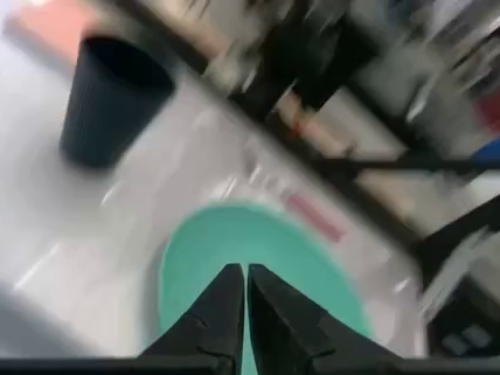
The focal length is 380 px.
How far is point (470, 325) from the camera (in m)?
0.65
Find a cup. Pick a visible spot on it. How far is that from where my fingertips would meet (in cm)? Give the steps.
Where the fingertips would meet: at (246, 280), depth ≈ 11.0 cm
Cup: at (105, 98), depth ≈ 27.9 cm
Ahead = object depth - fingertip depth = 27.9 - 11.0 = 16.9 cm
Right of the fingertips ≈ -8.8 cm
Down from the fingertips ≈ -10.4 cm
Straight-line distance = √(ahead² + right² + down²) = √(16.9² + (-8.8)² + (-10.4)²) = 21.7 cm
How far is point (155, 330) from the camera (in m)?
0.30
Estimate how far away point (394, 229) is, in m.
0.59
